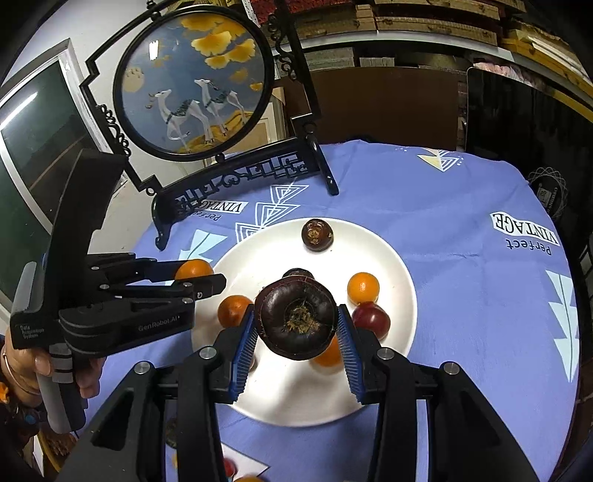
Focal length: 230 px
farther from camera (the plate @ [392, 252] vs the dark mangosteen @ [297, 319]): plate
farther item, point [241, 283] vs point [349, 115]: point [349, 115]
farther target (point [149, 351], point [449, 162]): point [449, 162]
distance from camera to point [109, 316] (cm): 7.9
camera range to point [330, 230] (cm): 29.5
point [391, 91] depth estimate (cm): 73.0
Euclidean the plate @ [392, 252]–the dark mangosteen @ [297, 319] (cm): 17.6
